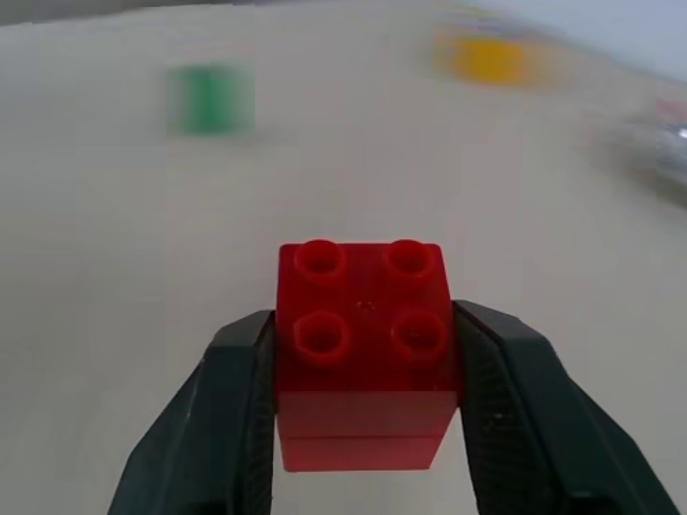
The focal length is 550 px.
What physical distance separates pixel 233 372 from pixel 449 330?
3.7cm

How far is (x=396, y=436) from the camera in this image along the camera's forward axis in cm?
9.9

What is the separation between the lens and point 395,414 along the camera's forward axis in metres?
0.092

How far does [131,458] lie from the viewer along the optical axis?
63mm

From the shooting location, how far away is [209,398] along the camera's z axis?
0.067m

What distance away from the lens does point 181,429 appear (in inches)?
2.52

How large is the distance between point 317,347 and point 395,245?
0.075 ft

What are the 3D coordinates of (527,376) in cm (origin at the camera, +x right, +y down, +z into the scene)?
(2.3, 1.5, 6.9)

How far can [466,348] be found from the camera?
0.281ft

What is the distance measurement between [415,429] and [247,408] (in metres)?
0.041

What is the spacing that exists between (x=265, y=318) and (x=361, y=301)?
16 mm

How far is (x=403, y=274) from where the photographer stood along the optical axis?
3.66 inches

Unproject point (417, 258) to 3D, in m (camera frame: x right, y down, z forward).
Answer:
(0.013, 0.000, 0.098)

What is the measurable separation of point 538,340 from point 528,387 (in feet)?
0.035

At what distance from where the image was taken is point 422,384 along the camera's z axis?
8.5 centimetres

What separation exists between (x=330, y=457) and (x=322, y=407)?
23 mm

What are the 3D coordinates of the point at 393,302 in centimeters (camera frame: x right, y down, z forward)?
(0.8, 0.8, 9.3)

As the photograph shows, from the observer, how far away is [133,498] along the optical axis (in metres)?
0.058
